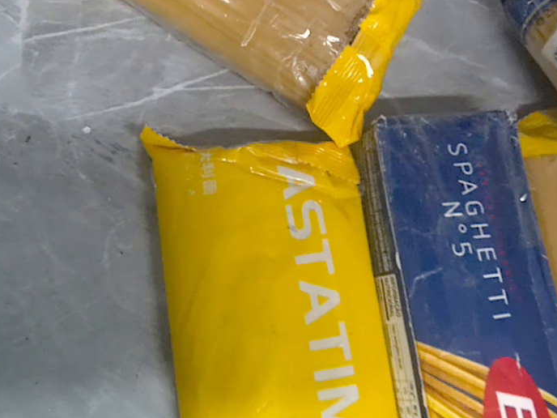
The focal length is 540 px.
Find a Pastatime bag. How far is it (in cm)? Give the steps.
Position in the image: (275, 334)
Endpoints: (177, 394), (390, 368)
Span in the image = √((390 - 177)² + (394 - 368)²) = 215 px
Real span ≈ 8.1 cm
Distance from the camera = focal length × real span / span in the image = 540 × 8.1 / 215 = 20.3 cm
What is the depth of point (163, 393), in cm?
21.4
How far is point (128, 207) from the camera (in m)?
0.23
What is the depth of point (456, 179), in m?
0.22
